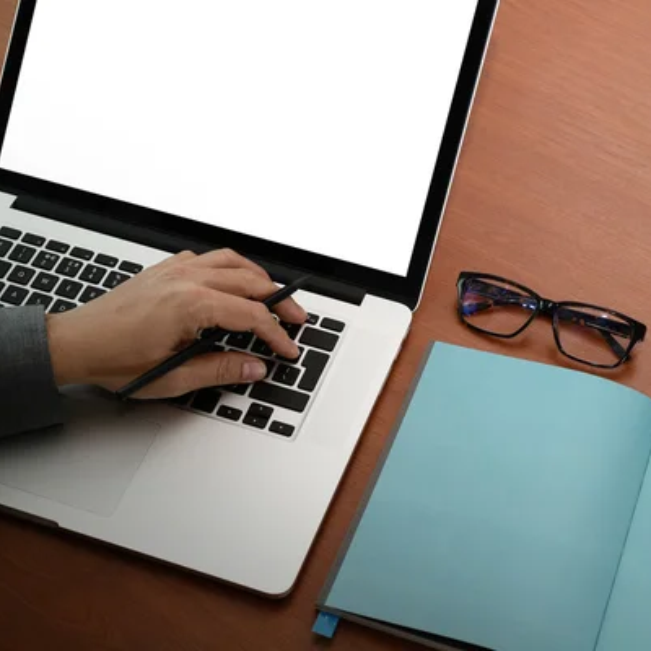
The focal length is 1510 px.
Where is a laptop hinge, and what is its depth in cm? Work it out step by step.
Pixel: (174, 244)
Endpoints: (15, 199), (363, 297)
Apparent size = sqrt((363 - 15)**2 + (297 - 199)**2) = 362 px
Actual size ~ 28.2 cm
Depth = focal length * actual size / apparent size = 1510 * 28.2 / 362 = 117.6 cm
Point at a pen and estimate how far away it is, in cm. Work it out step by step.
Pixel: (202, 344)
Endpoints: (117, 396), (308, 277)
Apparent size = sqrt((308 - 117)**2 + (396 - 277)**2) = 225 px
Actual size ~ 16.2 cm
Depth = focal length * actual size / apparent size = 1510 * 16.2 / 225 = 108.7 cm
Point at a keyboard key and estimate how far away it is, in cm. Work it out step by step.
Pixel: (280, 396)
Endpoints: (253, 389), (308, 402)
Apparent size = sqrt((308 - 253)**2 + (402 - 389)**2) = 57 px
Actual size ~ 4.1 cm
Depth = focal length * actual size / apparent size = 1510 * 4.1 / 57 = 108.6 cm
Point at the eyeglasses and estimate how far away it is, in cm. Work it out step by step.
Pixel: (568, 319)
Endpoints: (459, 293), (635, 345)
Apparent size = sqrt((635 - 459)**2 + (345 - 293)**2) = 184 px
Actual size ~ 14.0 cm
Depth = focal length * actual size / apparent size = 1510 * 14.0 / 184 = 114.9 cm
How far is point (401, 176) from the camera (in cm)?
112.3
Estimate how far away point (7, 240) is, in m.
1.17
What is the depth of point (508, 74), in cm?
129.6
